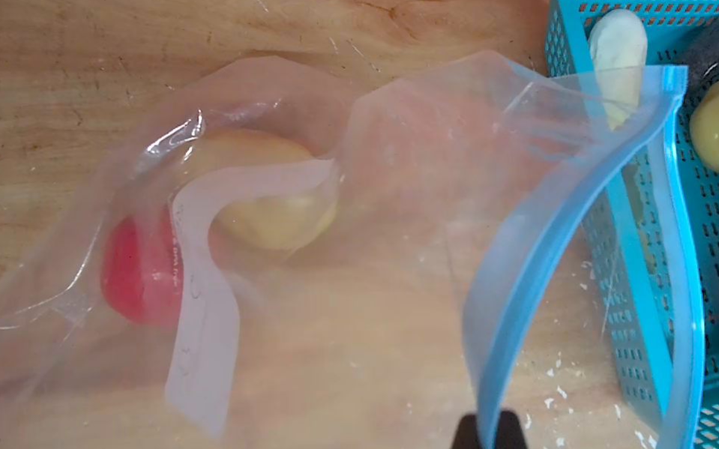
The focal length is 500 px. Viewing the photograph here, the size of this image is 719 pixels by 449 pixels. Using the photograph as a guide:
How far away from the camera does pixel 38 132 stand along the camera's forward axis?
370mm

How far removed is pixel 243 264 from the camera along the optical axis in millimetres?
352

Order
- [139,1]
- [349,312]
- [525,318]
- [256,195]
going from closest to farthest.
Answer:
[525,318], [256,195], [349,312], [139,1]

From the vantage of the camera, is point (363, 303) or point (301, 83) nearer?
point (363, 303)

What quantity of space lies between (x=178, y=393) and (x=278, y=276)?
78 millimetres

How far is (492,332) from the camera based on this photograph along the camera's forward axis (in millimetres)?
92

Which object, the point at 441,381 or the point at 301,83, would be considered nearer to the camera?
the point at 441,381

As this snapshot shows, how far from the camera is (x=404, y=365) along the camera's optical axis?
0.34m

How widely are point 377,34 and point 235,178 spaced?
6.28 inches

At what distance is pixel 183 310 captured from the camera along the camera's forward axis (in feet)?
1.07

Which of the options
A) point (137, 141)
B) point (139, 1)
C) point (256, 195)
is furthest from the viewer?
point (139, 1)

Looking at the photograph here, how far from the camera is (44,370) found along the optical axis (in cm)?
33.9

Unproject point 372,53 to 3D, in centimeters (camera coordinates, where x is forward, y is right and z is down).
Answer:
(38.9, 1.1, -12.5)

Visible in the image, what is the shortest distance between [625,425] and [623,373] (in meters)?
0.04

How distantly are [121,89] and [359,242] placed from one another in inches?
7.28

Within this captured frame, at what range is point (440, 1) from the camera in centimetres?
40.3

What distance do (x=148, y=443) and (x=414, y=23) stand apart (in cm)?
31.0

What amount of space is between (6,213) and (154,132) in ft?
0.28

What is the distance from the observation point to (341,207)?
14.26 inches

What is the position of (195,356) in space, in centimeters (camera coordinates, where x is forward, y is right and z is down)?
(34.0, -9.0, 6.9)

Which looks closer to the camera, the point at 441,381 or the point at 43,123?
the point at 441,381

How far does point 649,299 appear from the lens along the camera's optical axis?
243 mm

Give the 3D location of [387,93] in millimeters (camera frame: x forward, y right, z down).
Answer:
(380, 23, -94)
